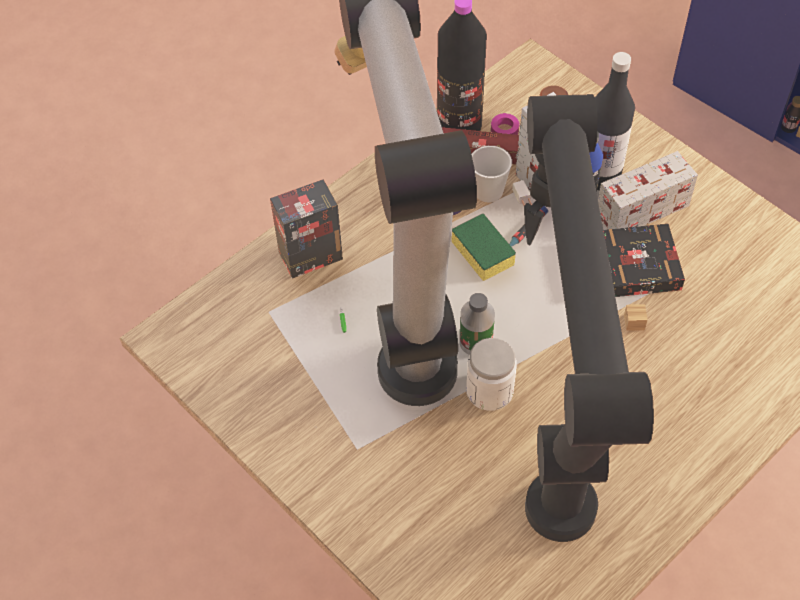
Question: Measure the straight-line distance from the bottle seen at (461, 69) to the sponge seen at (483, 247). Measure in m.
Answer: around 0.32 m

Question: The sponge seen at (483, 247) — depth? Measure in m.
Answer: around 2.18 m

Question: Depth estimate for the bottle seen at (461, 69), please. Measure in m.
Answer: around 2.21 m

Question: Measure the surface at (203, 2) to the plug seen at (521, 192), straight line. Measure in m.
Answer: around 1.87 m

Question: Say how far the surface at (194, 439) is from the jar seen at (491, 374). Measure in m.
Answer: around 1.19 m

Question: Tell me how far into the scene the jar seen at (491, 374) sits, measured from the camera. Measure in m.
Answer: around 1.95 m

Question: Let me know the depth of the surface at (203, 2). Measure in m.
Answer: around 3.78 m

